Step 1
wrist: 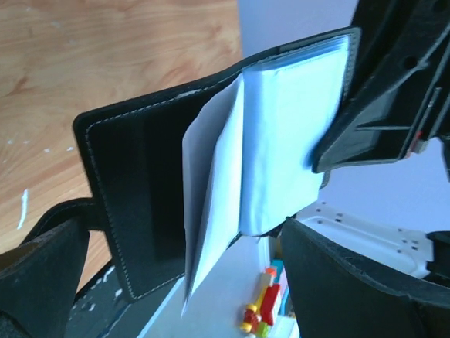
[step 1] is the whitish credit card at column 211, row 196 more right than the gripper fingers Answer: yes
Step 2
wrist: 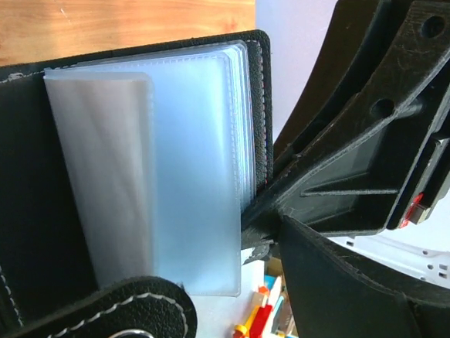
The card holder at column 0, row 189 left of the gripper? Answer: yes
